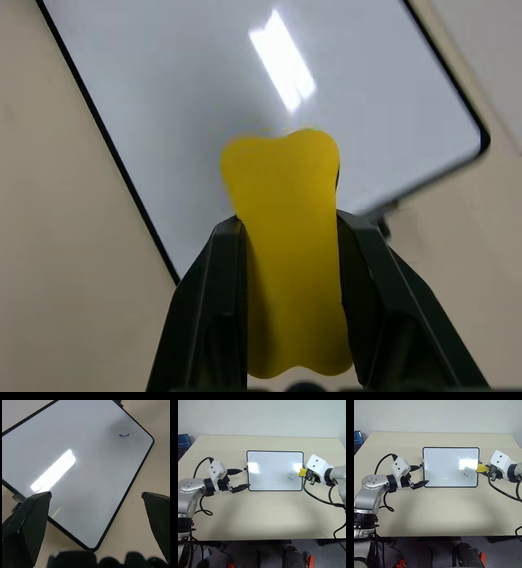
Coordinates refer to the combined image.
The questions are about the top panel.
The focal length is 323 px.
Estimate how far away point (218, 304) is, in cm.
6.2
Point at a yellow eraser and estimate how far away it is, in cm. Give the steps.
Location: (289, 237)
Edge pixels: (278, 137), (292, 366)
Size in the image = √((292 − 278)² + (366 − 137)²) = 229 px
Real size ≈ 6.0 cm
Depth = focal length × real size ÷ size in the image = 323 × 6.0 ÷ 229 = 8.5 cm
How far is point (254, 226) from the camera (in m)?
0.086
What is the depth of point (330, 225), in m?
0.085
